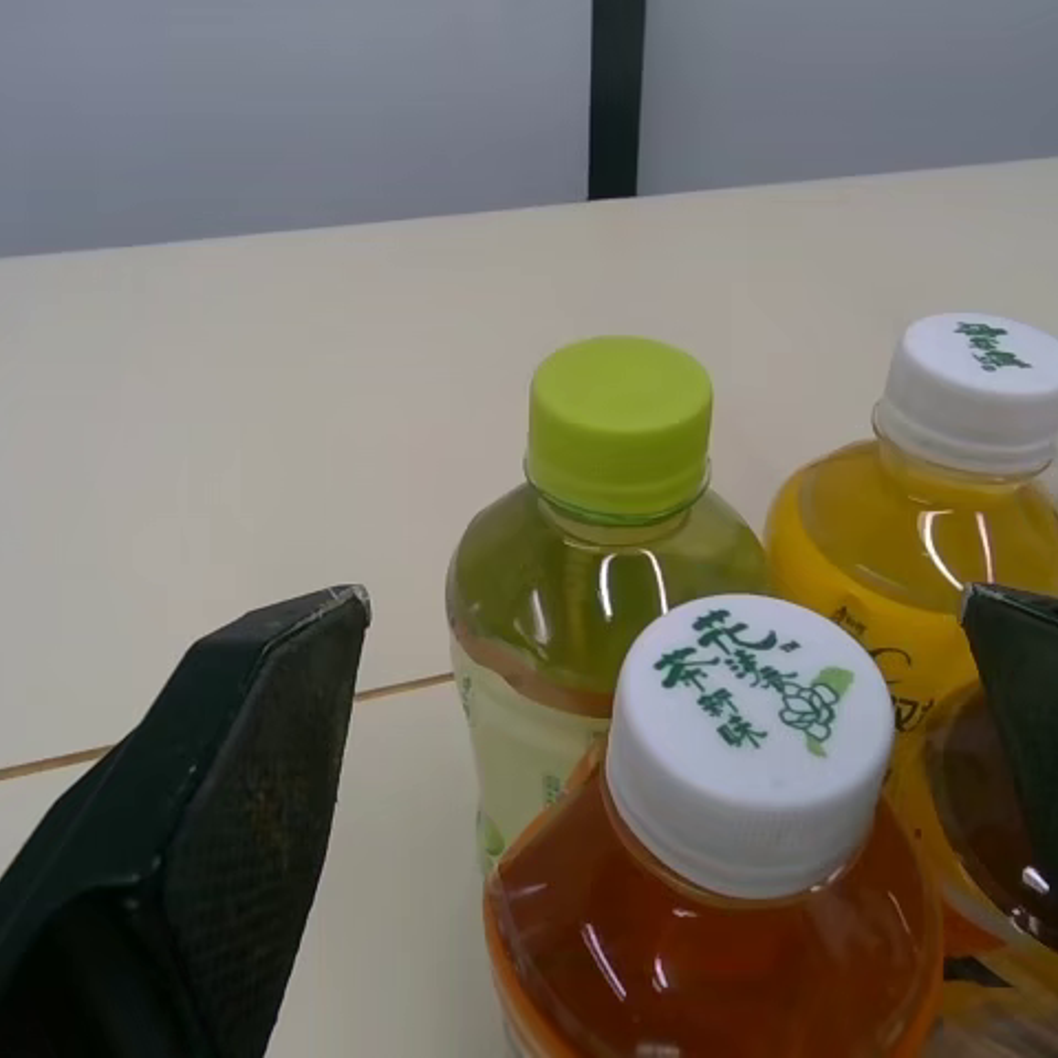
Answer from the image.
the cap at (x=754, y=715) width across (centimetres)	2.6
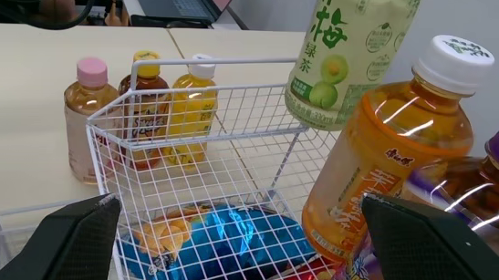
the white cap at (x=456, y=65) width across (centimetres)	3.3
